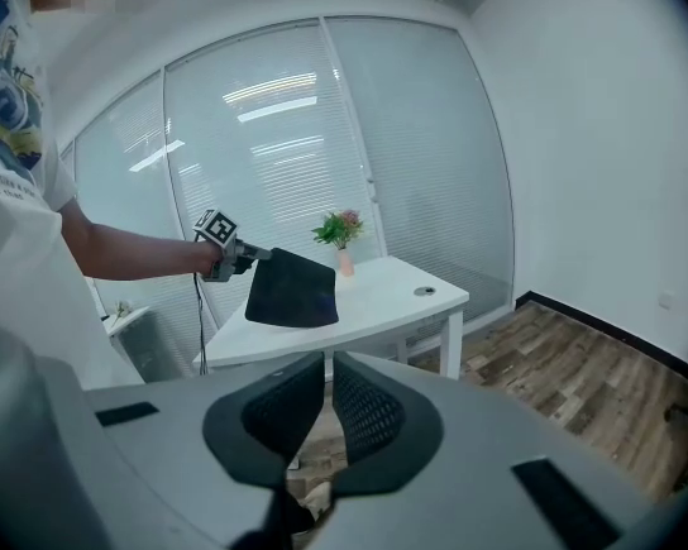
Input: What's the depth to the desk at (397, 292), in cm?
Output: 62.4
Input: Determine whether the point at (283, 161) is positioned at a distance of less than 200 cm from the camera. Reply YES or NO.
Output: YES
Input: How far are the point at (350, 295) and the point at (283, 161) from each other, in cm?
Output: 78.2
